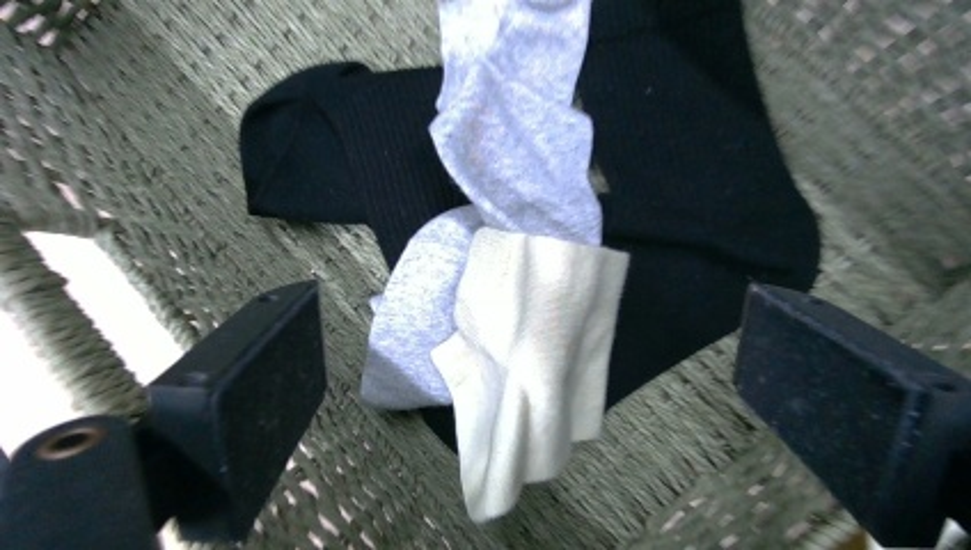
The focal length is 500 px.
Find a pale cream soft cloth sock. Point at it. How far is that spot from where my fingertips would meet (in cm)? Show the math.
Where the fingertips would meet: at (524, 303), depth ≈ 11.2 cm
Pale cream soft cloth sock: at (520, 360), depth ≈ 15.8 cm
Forward = object depth - fingertip depth = 15.8 - 11.2 = 4.6 cm
Right of the fingertips ≈ 0.3 cm
Down from the fingertips ≈ 2.1 cm
Total distance = √(forward² + right² + down²) = √(4.6² + 0.3² + 2.1²) = 5.1 cm
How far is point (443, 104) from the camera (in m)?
0.21
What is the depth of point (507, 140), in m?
0.20
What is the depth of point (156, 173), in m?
0.26
